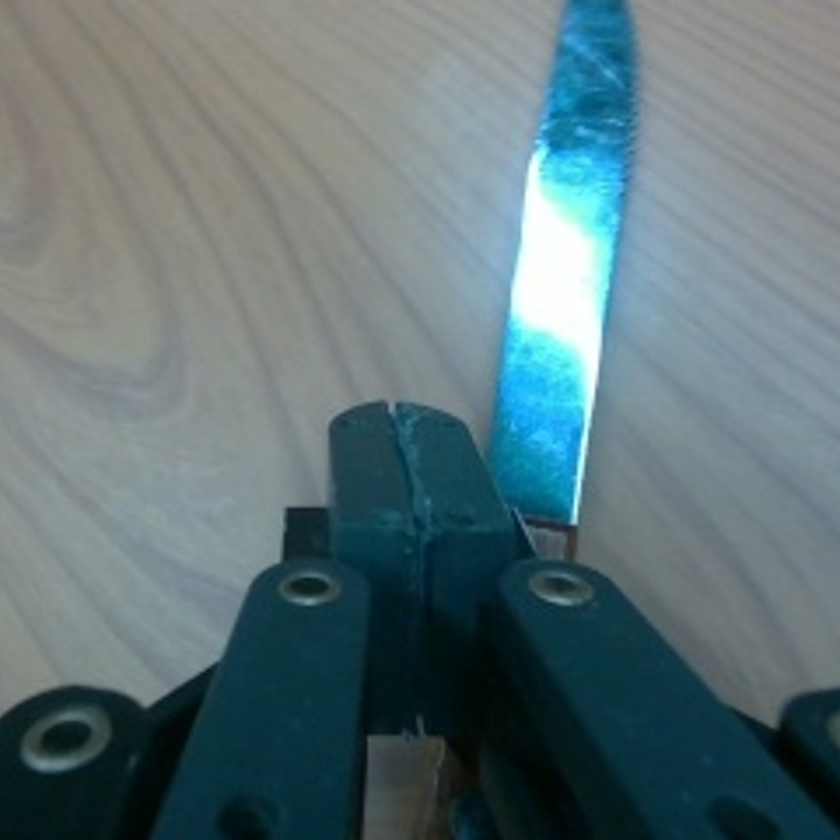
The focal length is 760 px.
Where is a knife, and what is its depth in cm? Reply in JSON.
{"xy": [558, 260], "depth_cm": 12.0}
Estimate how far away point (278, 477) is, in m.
0.120
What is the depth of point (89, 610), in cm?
12.1
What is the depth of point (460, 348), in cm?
12.0
